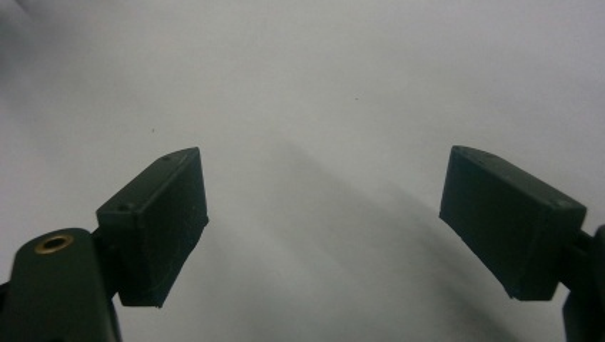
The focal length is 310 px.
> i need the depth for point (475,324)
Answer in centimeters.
Depth: 10.1 cm.
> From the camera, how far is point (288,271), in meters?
Looks like 0.122 m.
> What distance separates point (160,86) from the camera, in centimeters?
I'd say 18.5 cm.
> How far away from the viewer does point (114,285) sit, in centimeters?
Looks like 7.0 cm.
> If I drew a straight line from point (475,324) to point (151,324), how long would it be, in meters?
The distance is about 0.122 m.
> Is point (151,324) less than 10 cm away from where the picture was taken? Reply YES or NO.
NO
